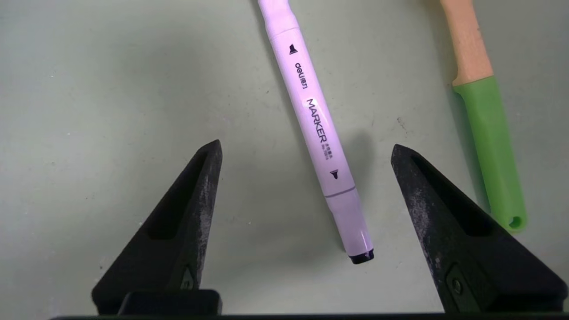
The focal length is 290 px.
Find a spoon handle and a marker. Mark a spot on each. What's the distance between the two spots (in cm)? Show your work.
Spoon handle: at (489, 142), depth: about 13.3 cm
Marker: at (318, 129), depth: about 13.4 cm
Offset in the image plane: about 8.1 cm
Depth offset = 13.4 - 13.3 = 0.1 cm
Straight-line distance = sqrt(offset in the image plane^2 + depth offset^2) = sqrt(8.1^2 + 0.1^2) = 8.1 cm
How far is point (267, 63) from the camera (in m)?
0.15
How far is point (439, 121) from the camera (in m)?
0.14
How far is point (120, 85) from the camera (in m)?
0.15
